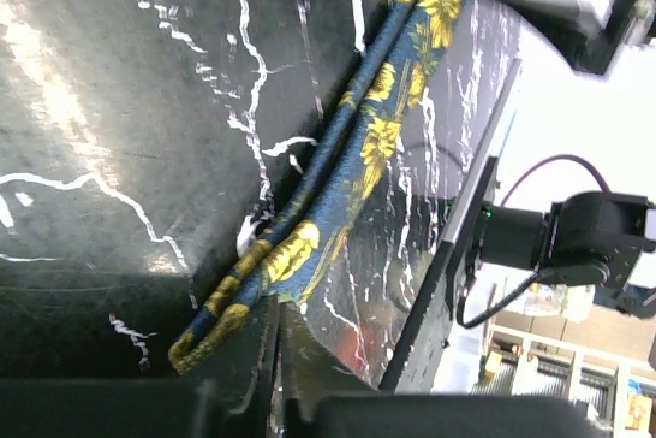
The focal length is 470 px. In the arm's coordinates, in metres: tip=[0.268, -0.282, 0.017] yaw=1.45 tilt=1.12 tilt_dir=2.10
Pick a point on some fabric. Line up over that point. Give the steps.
Fabric: at (286, 262)
Spot straight below the gripper: (278, 309)
Error right in the picture ≈ -0.001 m
Error up in the picture ≈ 0.017 m
Picture right, in the arm's axes = (cos(yaw), sin(yaw)) = (cos(1.45), sin(1.45)) = (0.121, 0.993)
Picture up, in the arm's axes = (-sin(yaw), cos(yaw)) = (-0.993, 0.121)
Move = error right × picture right + error up × picture up = -0.001 × (0.121, 0.993) + 0.017 × (-0.993, 0.121) = (-0.017, 0.001) m
Target = tip + move = (0.268, -0.282) + (-0.017, 0.001) = (0.251, -0.281) m
Distance to move = √((-0.017)² + 0.001²) = 0.017 m
Already lined up (within 0.02 m)? 0.017 < 0.02, so yes
